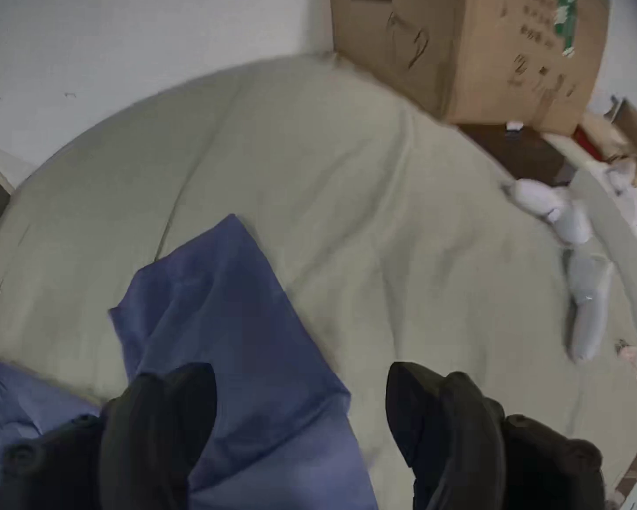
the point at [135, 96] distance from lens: 574 millimeters
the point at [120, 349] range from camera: 164 millimeters
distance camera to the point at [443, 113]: 337 millimeters
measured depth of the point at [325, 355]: 165 millimeters
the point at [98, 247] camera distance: 229 millimeters
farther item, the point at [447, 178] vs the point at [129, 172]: the point at [129, 172]
